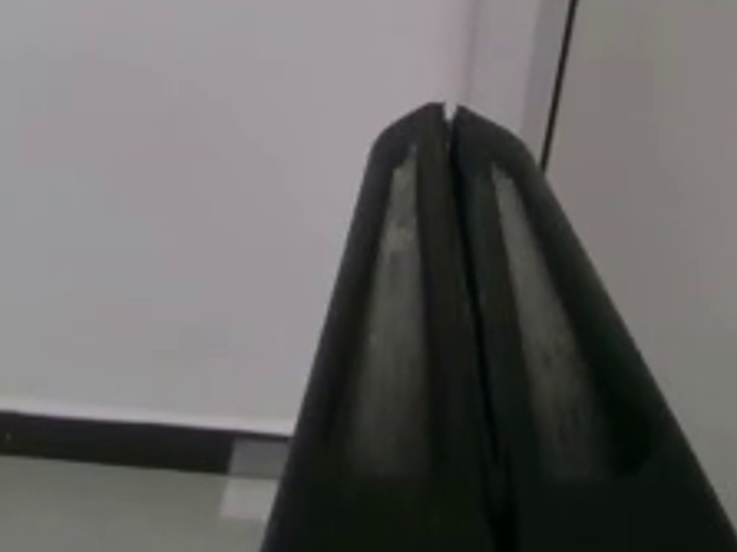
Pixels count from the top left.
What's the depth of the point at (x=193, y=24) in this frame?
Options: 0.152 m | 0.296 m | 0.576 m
0.576 m
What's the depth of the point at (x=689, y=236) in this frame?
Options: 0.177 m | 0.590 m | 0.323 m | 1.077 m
0.323 m
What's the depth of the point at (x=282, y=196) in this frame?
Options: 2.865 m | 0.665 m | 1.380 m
0.665 m
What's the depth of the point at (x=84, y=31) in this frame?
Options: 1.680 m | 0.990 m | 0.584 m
0.584 m
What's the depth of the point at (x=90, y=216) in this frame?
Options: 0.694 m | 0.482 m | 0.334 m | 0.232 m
0.694 m
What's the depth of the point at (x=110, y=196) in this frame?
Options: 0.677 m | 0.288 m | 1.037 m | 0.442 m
0.677 m
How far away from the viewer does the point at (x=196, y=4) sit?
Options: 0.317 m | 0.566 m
0.566 m
